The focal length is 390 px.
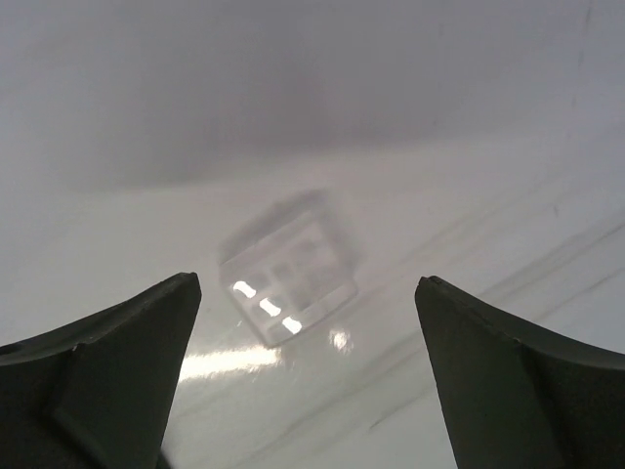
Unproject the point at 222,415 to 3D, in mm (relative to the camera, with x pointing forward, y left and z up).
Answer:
(227, 56, -106)

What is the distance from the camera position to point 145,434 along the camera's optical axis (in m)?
0.103

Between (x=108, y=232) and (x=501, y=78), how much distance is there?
224mm

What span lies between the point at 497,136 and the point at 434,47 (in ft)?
0.208

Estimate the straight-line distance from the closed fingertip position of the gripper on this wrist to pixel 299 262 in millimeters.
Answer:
64

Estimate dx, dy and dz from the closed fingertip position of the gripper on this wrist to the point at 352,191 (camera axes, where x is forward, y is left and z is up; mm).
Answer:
(61, -26, 42)

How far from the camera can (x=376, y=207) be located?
21.5 centimetres

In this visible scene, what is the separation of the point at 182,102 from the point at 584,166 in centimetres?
24.2

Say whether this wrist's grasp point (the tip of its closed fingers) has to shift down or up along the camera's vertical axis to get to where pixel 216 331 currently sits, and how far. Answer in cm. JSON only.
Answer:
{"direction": "down", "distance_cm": 3.5}

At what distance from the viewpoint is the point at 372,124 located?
0.203 meters

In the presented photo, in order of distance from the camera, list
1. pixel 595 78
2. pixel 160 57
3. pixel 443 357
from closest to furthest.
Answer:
1. pixel 443 357
2. pixel 160 57
3. pixel 595 78

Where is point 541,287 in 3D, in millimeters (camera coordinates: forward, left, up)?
(258, -153, -34)

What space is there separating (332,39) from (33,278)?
0.187 meters

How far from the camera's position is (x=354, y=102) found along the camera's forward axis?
197 millimetres

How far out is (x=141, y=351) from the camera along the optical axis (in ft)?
0.326

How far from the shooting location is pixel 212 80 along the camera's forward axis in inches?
7.08

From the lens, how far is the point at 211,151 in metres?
0.188

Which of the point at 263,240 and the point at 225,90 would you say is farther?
the point at 263,240

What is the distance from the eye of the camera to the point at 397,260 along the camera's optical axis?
227 mm

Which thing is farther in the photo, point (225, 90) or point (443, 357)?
point (225, 90)

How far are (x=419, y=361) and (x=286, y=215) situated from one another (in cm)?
13.2

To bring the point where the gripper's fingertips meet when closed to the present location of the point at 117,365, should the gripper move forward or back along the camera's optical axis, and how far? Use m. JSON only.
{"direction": "back", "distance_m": 0.061}

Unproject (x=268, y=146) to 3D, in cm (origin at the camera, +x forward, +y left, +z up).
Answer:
(19.3, 2.4, 4.6)

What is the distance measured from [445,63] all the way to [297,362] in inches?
7.41

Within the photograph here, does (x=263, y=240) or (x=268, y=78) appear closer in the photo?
(x=268, y=78)

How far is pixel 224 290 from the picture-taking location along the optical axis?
20.7cm

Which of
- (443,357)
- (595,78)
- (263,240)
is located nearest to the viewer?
(443,357)
